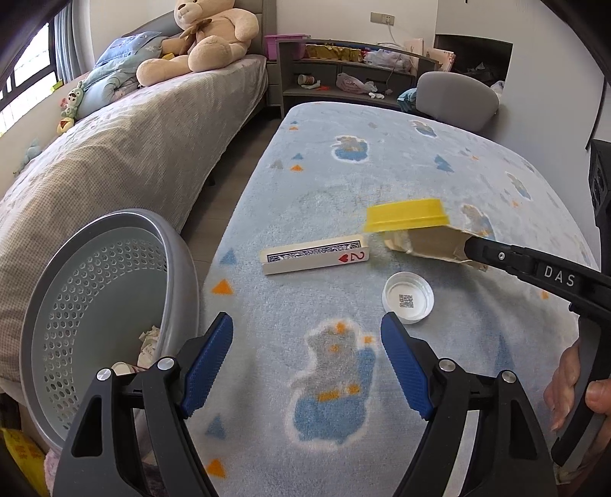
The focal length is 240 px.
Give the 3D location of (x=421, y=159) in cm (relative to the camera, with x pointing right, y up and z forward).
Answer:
(17.1, 15.1, 29.9)

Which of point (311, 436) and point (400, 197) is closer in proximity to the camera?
point (311, 436)

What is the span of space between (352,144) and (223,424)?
0.360 m

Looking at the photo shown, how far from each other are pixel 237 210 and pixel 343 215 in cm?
10.5

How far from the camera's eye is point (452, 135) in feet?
1.280

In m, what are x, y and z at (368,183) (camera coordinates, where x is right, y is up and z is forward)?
(0.071, 0.089, 0.254)

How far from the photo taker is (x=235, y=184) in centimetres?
97.1

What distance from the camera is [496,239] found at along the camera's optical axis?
0.692 ft

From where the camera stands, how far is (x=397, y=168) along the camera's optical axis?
280 millimetres

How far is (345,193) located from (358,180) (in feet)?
0.105

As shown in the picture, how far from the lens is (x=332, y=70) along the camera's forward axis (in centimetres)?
108.2

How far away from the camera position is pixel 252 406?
124 mm

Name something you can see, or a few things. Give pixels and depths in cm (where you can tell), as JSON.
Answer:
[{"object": "grey chair", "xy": [456, 95], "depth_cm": 55.3}, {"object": "grey perforated basket", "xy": [102, 306]}, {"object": "playing-card box", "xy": [314, 258], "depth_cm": 17.9}, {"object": "white bottle cap", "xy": [408, 298], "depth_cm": 16.8}, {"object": "yellow lid", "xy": [406, 213], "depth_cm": 15.0}, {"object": "carton", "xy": [427, 242], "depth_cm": 15.9}]

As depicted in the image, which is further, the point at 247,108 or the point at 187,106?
the point at 247,108

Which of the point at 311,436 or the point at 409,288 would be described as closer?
the point at 311,436

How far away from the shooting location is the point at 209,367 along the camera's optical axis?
8.3 cm

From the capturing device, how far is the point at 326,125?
35.5cm

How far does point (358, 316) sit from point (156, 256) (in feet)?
0.728
